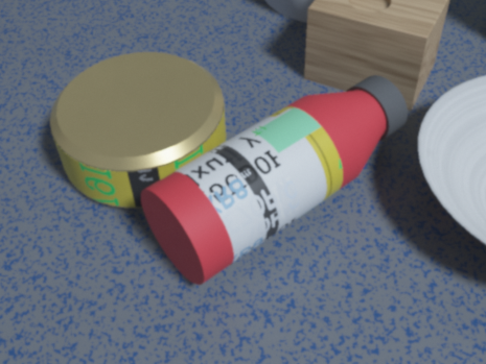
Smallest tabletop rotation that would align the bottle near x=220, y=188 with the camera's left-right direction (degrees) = 39
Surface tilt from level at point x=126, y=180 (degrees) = 90
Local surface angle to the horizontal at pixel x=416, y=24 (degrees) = 0
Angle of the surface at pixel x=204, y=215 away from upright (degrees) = 57
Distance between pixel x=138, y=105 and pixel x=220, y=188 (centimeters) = 7.5
